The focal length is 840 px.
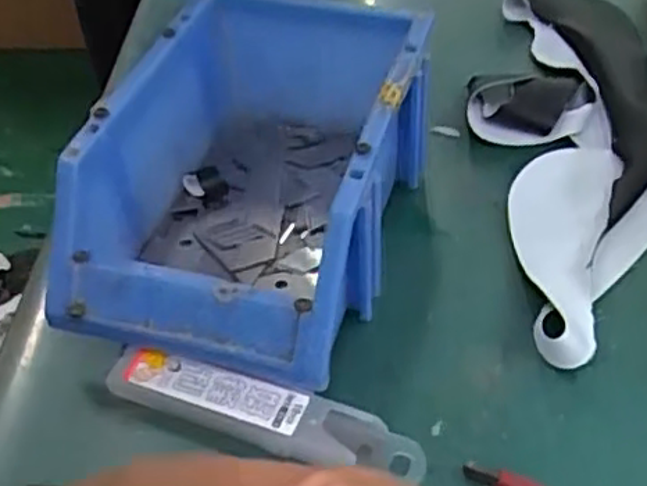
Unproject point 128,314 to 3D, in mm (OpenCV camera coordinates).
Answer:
(-78, 29, 336)

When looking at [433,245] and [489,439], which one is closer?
[489,439]

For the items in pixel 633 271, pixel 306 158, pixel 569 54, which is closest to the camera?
pixel 633 271

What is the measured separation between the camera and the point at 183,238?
0.40 m

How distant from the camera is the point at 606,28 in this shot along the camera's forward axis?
0.49m

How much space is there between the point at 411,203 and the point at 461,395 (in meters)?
0.12

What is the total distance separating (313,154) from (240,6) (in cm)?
8.3

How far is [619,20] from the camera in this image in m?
0.50

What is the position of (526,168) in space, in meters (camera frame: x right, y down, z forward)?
(0.102, -0.037, 0.416)

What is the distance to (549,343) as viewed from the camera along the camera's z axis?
12.97 inches

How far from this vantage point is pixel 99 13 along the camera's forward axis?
1.03 m

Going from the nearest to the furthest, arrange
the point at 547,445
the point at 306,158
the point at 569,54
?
1. the point at 547,445
2. the point at 306,158
3. the point at 569,54

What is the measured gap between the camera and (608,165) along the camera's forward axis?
41.7 cm

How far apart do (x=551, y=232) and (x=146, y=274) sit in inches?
7.29

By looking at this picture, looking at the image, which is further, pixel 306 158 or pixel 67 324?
pixel 306 158

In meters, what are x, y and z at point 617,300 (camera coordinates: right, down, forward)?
(0.128, 0.025, 0.361)

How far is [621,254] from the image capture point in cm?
37.7

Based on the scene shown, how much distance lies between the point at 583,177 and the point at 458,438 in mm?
163

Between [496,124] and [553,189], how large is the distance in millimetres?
56

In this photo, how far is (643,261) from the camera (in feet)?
1.24

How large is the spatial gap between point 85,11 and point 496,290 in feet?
2.75

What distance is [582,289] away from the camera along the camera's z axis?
36.4 cm

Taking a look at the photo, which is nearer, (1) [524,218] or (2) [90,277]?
(2) [90,277]
